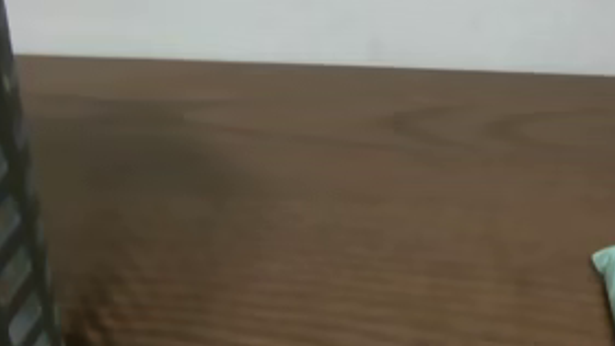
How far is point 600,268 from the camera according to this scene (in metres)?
0.41

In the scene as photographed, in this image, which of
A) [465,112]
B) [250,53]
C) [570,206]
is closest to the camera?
[570,206]

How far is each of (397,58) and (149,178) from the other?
0.25m

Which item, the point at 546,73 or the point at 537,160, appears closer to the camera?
the point at 537,160

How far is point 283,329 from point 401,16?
0.33 metres

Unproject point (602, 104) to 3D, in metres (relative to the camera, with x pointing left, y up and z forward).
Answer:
(-0.250, 0.058, 0.576)

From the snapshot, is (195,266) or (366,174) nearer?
(195,266)

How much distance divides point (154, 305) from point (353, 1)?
1.069ft

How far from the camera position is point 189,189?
511mm

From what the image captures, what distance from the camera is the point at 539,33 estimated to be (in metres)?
0.60

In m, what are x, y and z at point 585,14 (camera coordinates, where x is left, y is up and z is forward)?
(-0.240, 0.137, 0.587)

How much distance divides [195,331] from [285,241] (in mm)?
87

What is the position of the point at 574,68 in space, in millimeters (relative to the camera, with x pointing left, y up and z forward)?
(-241, 94, 616)

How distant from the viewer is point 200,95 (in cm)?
62.1

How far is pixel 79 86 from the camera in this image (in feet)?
2.12

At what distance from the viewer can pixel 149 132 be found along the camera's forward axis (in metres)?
0.58

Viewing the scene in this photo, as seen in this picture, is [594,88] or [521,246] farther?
[594,88]

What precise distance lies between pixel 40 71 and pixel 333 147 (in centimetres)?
29.8

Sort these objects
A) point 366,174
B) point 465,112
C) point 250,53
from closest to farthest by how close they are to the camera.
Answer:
point 366,174, point 465,112, point 250,53

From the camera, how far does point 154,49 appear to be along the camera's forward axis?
0.68m

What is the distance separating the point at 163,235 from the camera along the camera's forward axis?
47.2 centimetres

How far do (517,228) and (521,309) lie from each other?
73 millimetres

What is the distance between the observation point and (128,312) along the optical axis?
419mm
